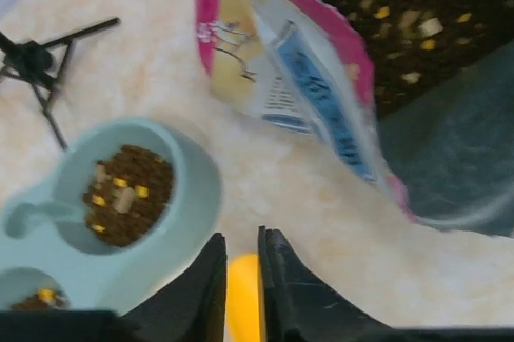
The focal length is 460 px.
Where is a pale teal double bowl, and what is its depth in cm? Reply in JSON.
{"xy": [48, 255], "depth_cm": 38.4}
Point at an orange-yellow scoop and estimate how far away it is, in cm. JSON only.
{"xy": [244, 274], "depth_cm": 33.9}
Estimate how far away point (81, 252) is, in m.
0.38
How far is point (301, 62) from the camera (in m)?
0.22
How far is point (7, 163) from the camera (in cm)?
50.3
